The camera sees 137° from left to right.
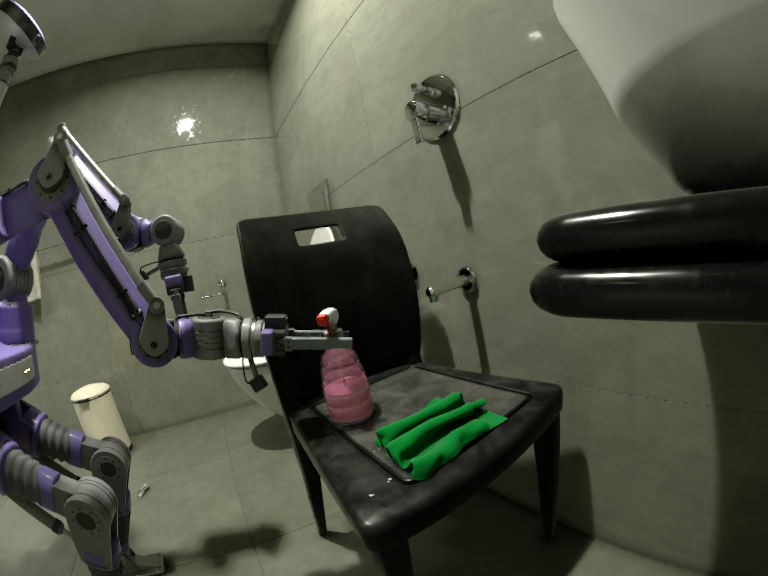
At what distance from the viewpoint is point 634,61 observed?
0.276 ft

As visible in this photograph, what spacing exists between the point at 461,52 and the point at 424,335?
0.754 m

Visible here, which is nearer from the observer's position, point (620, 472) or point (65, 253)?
point (620, 472)

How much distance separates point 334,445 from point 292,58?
180.3cm

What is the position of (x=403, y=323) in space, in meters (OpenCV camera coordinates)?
(0.047, 0.086, 0.772)

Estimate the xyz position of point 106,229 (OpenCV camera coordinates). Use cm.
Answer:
(-39.3, -8.3, 32.8)

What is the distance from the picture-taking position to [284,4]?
4.509ft

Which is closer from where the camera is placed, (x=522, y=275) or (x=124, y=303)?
(x=124, y=303)

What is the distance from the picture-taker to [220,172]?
1656 mm

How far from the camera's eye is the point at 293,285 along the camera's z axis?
65.5cm

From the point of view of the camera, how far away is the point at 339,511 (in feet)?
2.624

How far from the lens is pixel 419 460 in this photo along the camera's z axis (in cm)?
35.3

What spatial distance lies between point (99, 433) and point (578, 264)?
6.160 feet

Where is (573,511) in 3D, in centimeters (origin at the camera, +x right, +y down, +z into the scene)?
(44.7, 52.8, 53.3)

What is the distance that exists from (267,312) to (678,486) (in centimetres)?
86.5

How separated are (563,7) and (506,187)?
495 mm

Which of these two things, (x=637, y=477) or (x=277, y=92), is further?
(x=277, y=92)

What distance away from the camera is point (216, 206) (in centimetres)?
165.3

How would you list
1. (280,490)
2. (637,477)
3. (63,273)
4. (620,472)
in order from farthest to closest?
(63,273) > (280,490) > (620,472) > (637,477)

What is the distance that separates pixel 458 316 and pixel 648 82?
719 millimetres

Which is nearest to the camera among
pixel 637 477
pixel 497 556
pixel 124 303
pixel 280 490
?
pixel 124 303

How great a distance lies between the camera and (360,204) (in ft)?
3.537

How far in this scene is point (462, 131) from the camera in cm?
63.5
